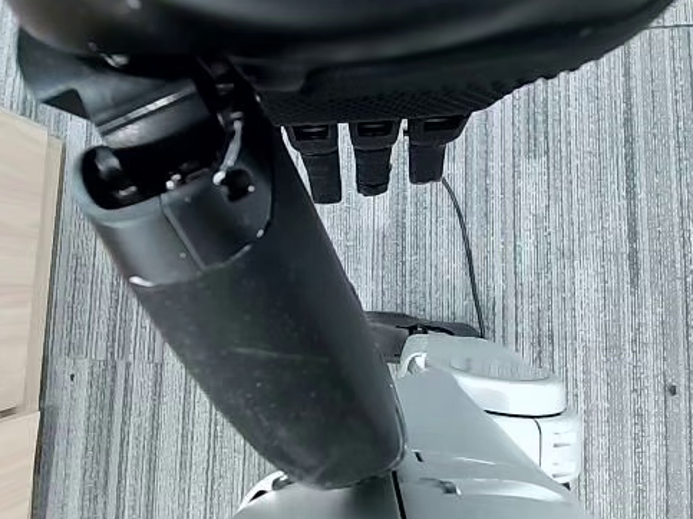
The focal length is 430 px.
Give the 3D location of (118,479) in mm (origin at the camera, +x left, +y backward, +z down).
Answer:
(341, -650, 328)

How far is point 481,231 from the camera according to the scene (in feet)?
1.97

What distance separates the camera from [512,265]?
593 millimetres

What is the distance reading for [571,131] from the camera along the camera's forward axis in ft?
1.94

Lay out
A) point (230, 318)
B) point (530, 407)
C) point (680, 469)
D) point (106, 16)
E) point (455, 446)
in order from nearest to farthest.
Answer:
point (106, 16), point (230, 318), point (455, 446), point (530, 407), point (680, 469)

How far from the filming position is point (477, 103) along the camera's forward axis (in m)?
0.07

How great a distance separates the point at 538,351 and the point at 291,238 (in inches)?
23.13

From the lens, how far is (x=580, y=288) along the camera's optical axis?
0.58 metres

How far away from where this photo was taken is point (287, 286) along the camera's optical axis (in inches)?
2.73

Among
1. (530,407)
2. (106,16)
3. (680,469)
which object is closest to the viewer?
(106,16)

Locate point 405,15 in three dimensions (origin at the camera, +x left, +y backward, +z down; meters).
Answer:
(-0.006, -0.048, -0.027)

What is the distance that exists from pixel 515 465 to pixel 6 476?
0.75 meters

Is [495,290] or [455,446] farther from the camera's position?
[495,290]

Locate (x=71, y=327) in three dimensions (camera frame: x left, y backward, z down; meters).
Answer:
(0.431, -0.669, 0.106)

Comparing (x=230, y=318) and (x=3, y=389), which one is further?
(x=3, y=389)

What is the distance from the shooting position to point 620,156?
0.58 metres

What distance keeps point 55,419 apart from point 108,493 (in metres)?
0.14

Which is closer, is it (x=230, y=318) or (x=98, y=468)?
(x=230, y=318)

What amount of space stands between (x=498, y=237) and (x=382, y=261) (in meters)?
0.16

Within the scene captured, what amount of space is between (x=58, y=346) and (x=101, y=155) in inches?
29.70

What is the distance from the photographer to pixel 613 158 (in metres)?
0.58

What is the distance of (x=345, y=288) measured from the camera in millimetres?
86

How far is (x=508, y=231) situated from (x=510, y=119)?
0.15m
